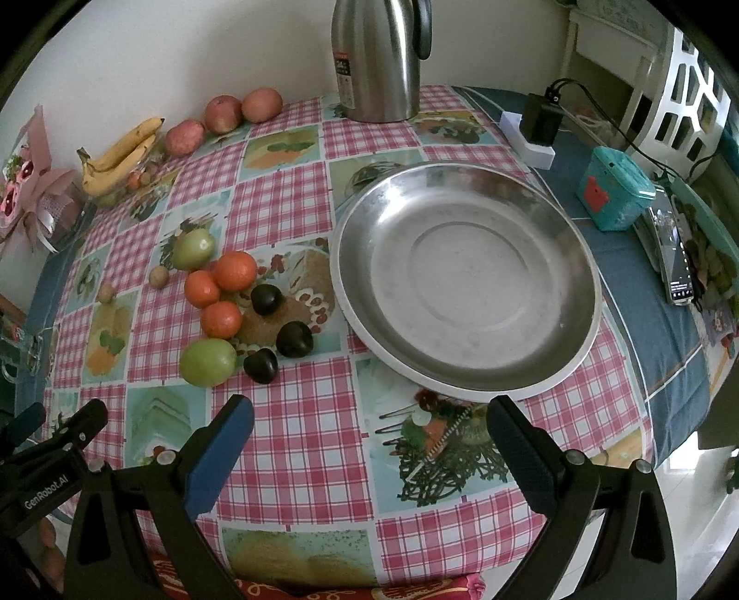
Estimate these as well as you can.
- greater camera distance (the spot at pixel (284, 446), the spot at pixel (607, 278)): the spot at pixel (607, 278)
- greater camera distance (the spot at pixel (312, 130), the empty steel plate located at (467, 282)): the spot at pixel (312, 130)
- greater camera distance (the spot at pixel (179, 179), the spot at pixel (449, 338)): the spot at pixel (179, 179)
- greater camera distance (the spot at pixel (161, 161), the spot at pixel (587, 207)): the spot at pixel (161, 161)
